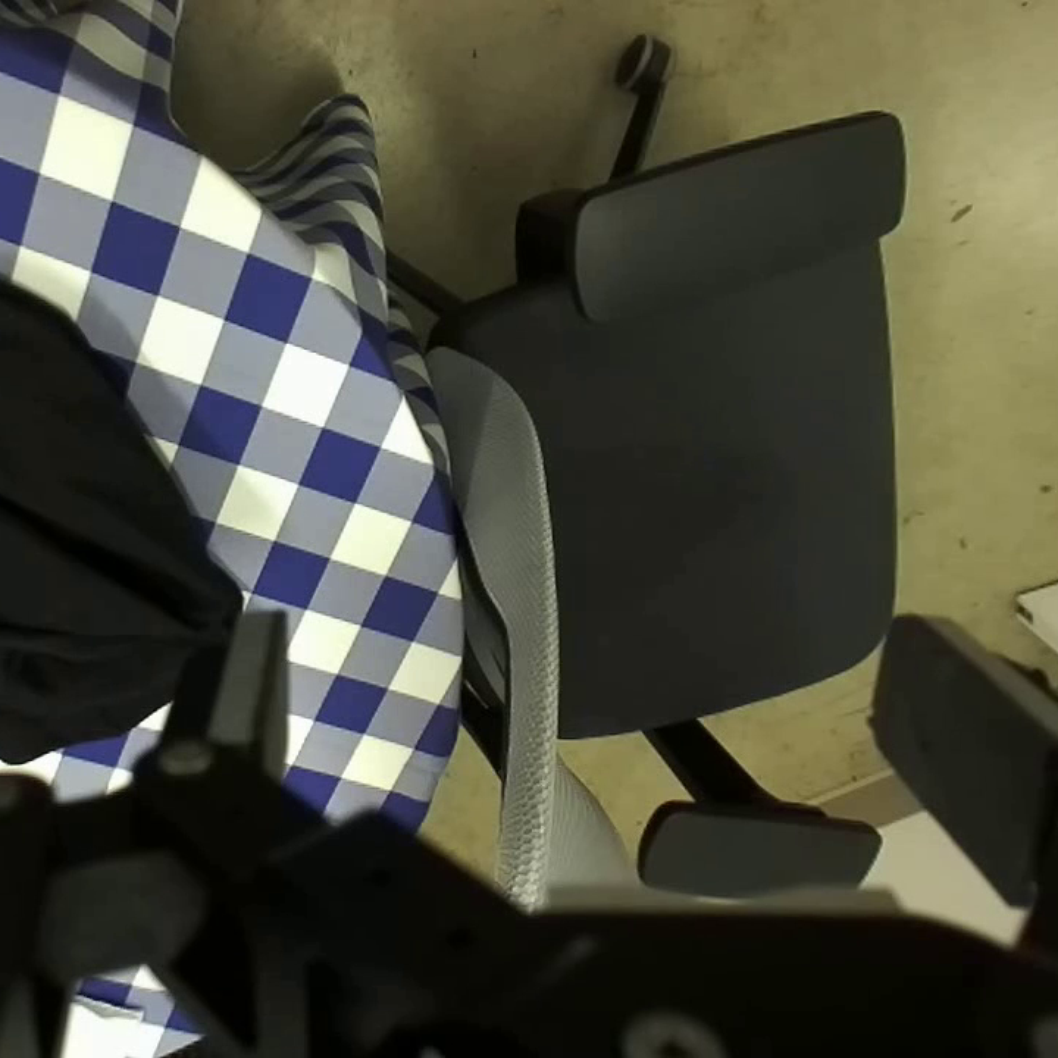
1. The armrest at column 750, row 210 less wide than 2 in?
No
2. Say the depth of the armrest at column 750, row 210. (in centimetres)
82.3 cm
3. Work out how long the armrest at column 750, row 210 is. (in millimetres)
275 mm
